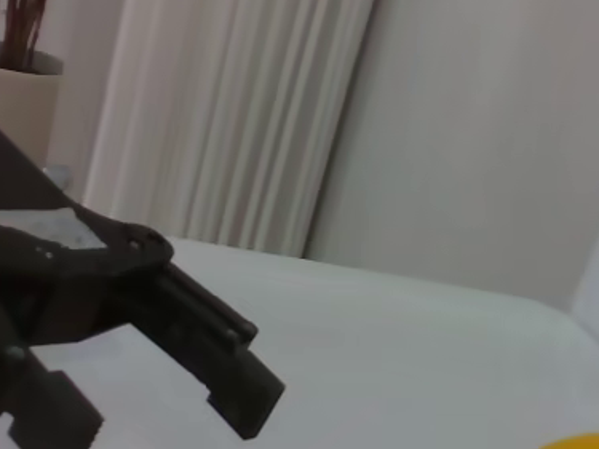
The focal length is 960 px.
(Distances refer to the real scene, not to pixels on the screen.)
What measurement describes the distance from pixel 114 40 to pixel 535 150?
76.4 cm

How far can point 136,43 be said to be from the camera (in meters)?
1.480

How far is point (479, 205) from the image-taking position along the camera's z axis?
107.0cm

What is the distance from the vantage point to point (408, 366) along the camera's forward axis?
541 millimetres

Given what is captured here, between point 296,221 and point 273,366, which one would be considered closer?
point 273,366

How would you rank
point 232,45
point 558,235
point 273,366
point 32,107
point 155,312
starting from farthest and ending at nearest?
point 32,107 → point 232,45 → point 558,235 → point 273,366 → point 155,312

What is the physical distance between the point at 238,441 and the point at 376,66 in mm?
1117

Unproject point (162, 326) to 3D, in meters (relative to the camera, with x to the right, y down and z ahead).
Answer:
(-0.040, 0.030, 0.282)

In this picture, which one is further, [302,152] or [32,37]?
[32,37]

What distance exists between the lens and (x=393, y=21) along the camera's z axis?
1419mm

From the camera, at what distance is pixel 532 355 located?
61.1cm

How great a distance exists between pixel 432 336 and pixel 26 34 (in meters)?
1.621

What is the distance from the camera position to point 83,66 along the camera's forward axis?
1673mm

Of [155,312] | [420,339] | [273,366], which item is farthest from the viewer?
[420,339]

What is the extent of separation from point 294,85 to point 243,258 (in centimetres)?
91.0

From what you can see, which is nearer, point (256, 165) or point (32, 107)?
point (256, 165)

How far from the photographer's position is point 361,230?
4.684 feet

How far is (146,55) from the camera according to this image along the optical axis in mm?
1488

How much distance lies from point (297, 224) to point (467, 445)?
1.153 metres

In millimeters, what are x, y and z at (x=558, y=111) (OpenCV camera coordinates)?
(249, -109, 944)

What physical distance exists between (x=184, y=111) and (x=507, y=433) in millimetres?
1106

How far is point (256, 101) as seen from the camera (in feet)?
4.993

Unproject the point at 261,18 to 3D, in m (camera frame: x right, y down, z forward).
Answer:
(-0.057, -0.308, 1.466)
